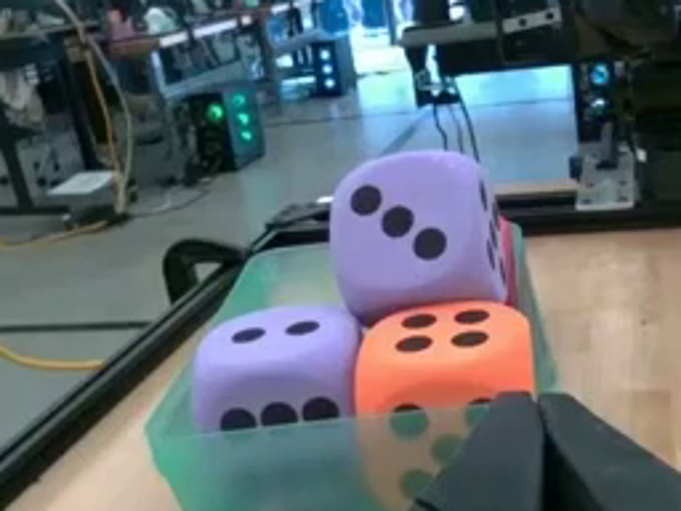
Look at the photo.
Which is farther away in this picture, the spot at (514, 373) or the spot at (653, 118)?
The spot at (653, 118) is the more distant one.
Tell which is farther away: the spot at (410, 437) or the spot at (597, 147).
the spot at (597, 147)
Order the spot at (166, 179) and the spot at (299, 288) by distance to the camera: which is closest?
The spot at (299, 288), by the look of it.
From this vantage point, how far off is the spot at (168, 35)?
4586 millimetres from the camera.
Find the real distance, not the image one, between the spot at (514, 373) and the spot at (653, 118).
Around 440 millimetres, point to point.
